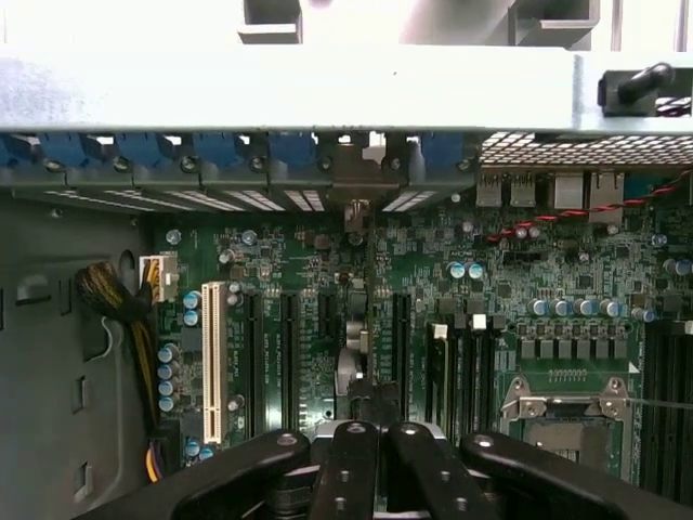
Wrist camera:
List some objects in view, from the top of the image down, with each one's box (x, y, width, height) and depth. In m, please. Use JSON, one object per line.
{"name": "green motherboard", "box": [155, 199, 538, 283], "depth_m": 0.239}
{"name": "blue silver capacitor", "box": [465, 262, 19, 18], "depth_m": 0.231}
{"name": "blue silver capacitor", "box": [447, 262, 19, 18], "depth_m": 0.230}
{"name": "black cable bundle", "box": [76, 262, 84, 170], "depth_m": 0.169}
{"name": "white expansion slot", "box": [201, 282, 26, 162], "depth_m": 0.227}
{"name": "blue silver capacitor", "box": [183, 290, 18, 20], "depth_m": 0.231}
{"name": "black memory slot", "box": [280, 292, 20, 137], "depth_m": 0.229}
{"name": "black memory slot", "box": [244, 292, 22, 146], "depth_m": 0.237}
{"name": "black memory slot", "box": [392, 294, 19, 126], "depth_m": 0.229}
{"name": "blue silver capacitor", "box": [631, 308, 25, 15], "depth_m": 0.233}
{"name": "blue silver capacitor", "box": [183, 310, 16, 17], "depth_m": 0.230}
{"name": "black memory slot", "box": [459, 329, 20, 106], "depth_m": 0.236}
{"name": "black memory slot", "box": [478, 330, 18, 100], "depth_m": 0.236}
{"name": "blue silver capacitor", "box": [157, 343, 23, 20], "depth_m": 0.232}
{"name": "blue silver capacitor", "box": [157, 361, 23, 19], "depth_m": 0.231}
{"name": "blue silver capacitor", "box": [158, 377, 21, 19], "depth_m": 0.232}
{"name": "blue silver capacitor", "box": [158, 396, 17, 17], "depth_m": 0.233}
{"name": "blue silver capacitor", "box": [184, 440, 16, 18], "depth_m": 0.233}

